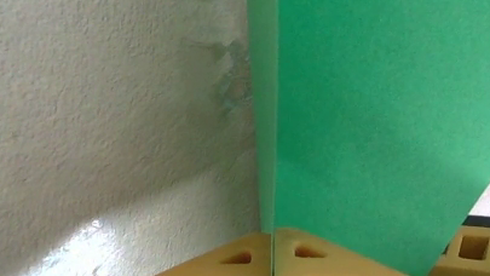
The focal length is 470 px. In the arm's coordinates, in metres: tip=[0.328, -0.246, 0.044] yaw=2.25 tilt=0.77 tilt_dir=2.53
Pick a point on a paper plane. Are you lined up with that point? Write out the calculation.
Paper plane: at (404, 95)
Going straight down, the gripper lands at: (191, 200)
Offset right in the image ~ 0.031 m
Offset up in the image ~ 0.028 m
Image right, in the arm's axes = (cos(yaw), sin(yaw)) = (cos(2.25), sin(2.25)) = (-0.628, 0.778)
Image up, in the arm's axes = (-sin(yaw), cos(yaw)) = (-0.778, -0.628)
Move = offset right * image right + offset up * image up = 0.031 * (-0.628, 0.778) + 0.028 * (-0.778, -0.628) = (-0.041, 0.007) m
Goal = tip + move = (0.328, -0.246) + (-0.041, 0.007) = (0.287, -0.239) m
Length of the move = sqrt((-0.041)**2 + 0.007**2) = 0.042 m
Lined up (within 0.02 m)? 0.042 >= 0.02, so no
